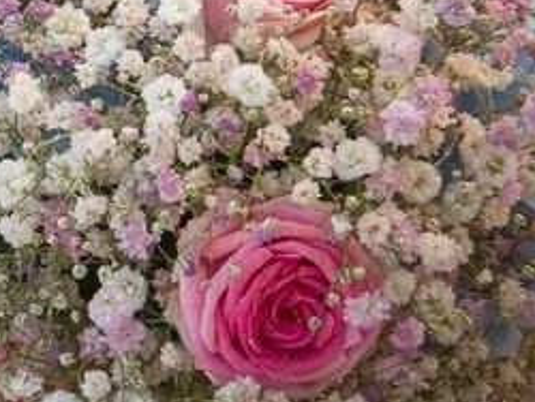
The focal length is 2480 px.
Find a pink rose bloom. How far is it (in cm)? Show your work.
Location: (274, 300)
Edge pixels: (185, 274), (377, 330)
Apparent size = √((377 - 185)² + (330 - 274)²) = 200 px
Physical size ≈ 5.4 cm
Distance from the camera = focal length · physical size / apparent size = 2480 · 5.4 / 200 = 67.0 cm
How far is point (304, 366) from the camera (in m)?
0.672
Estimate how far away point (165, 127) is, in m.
0.669
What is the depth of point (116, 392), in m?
0.690
